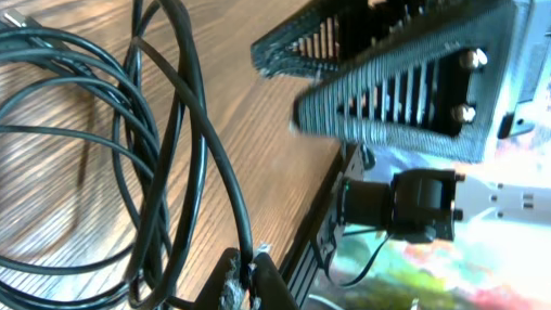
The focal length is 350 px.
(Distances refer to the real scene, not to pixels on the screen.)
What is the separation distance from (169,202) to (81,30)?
0.131 meters

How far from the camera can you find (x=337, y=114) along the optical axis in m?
0.137

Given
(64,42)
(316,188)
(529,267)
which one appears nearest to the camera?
(64,42)

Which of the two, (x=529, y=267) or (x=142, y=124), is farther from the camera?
(x=529, y=267)

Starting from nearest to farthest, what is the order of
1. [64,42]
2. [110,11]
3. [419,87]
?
[419,87] → [64,42] → [110,11]

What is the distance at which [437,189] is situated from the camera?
1.392ft

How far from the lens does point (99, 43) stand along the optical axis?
0.203 meters

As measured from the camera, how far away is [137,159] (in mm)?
186

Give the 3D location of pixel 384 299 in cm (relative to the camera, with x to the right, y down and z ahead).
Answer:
(48.5, 64.9, 163.5)

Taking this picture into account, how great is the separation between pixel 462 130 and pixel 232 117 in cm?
21.8

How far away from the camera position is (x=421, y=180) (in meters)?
0.437

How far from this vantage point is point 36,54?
0.158m

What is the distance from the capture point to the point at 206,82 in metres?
0.290

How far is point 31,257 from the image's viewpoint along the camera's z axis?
17.6cm

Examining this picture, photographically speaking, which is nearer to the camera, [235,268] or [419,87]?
[235,268]

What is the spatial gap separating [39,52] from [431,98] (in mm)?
173

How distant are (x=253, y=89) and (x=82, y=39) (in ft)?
0.634

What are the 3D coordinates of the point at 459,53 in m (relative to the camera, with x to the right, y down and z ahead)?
(0.066, -0.037, 0.130)

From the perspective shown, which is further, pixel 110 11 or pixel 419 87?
pixel 110 11

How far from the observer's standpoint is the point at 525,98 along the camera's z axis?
14.7 cm

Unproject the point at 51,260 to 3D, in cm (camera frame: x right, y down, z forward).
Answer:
(-12.3, 5.8, 18.6)

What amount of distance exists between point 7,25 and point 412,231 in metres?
0.422

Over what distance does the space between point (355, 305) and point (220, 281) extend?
1.734 metres
